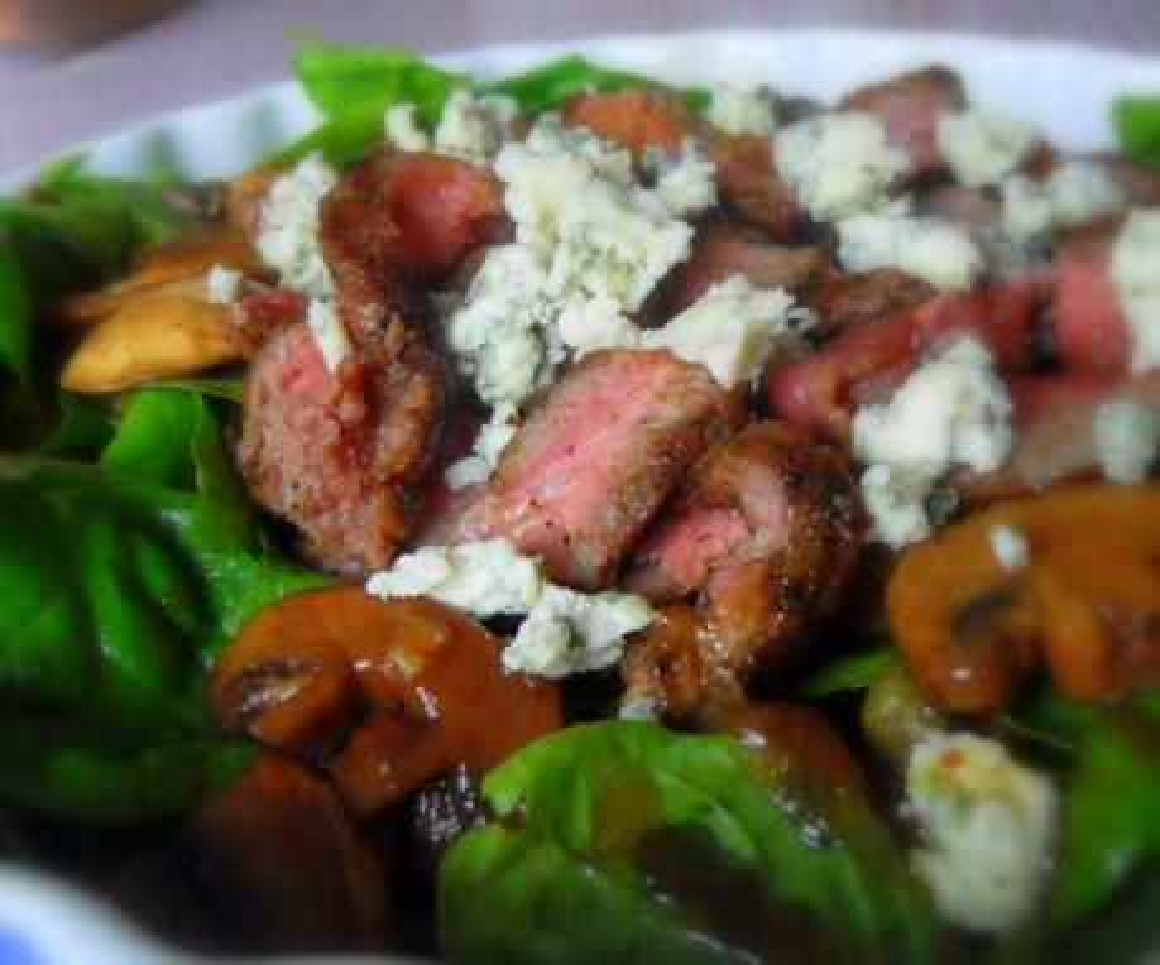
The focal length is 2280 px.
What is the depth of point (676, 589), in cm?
32.1
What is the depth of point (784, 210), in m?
0.366
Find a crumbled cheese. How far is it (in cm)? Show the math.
Location: (521, 594)
Edges: (395, 562), (622, 640)
Size in the image = √((622 − 395)² + (640 − 562)²) = 240 px
Physical size ≈ 3.3 cm
Distance = focal length × physical size ÷ size in the image = 2280 × 3.3 ÷ 240 = 31.4 cm
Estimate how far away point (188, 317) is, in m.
0.352
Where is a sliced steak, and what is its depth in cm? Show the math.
Location: (355, 407)
Edges: (329, 569), (375, 155)
Size in the image = √((375 − 329)² + (569 − 155)²) = 417 px
Physical size ≈ 6.0 cm
Distance = focal length × physical size ÷ size in the image = 2280 × 6.0 ÷ 417 = 32.8 cm
